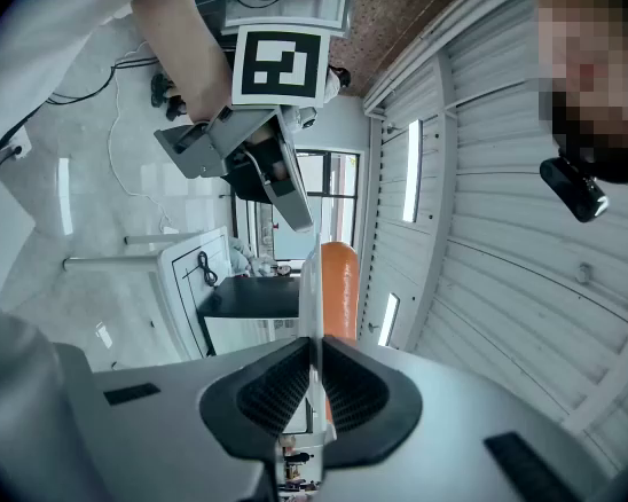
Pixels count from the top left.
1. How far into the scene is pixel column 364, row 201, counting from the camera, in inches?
It's about 140.0 in away.
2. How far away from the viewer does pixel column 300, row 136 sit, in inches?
I'd estimate 122.0 in.
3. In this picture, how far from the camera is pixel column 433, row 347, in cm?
That's 178.7 cm.
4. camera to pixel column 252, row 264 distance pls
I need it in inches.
It's about 99.5 in away.
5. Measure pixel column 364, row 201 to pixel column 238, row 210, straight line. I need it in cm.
Around 259.1 cm.
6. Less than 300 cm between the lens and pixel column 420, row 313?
Yes
